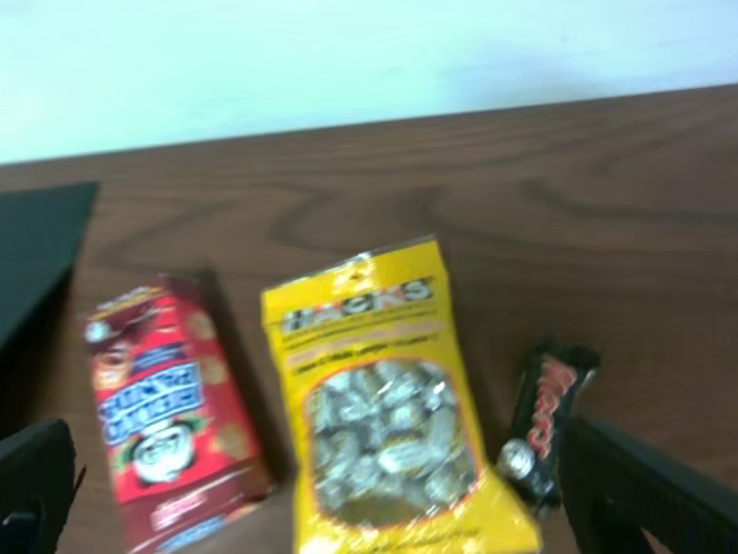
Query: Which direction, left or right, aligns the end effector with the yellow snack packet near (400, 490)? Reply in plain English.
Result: To center on the yellow snack packet near (400, 490), the arm must translate right.
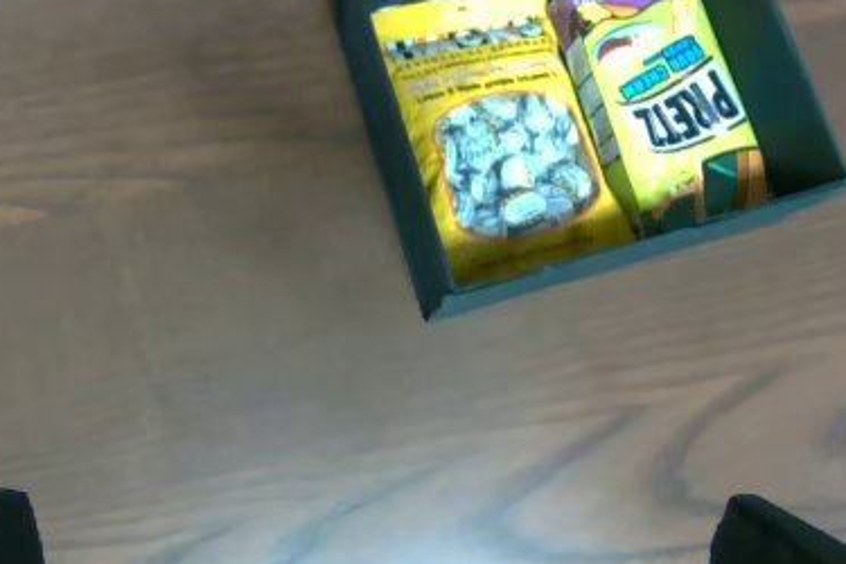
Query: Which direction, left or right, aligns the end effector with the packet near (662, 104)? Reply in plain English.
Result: To center on the packet near (662, 104), the arm must translate right.
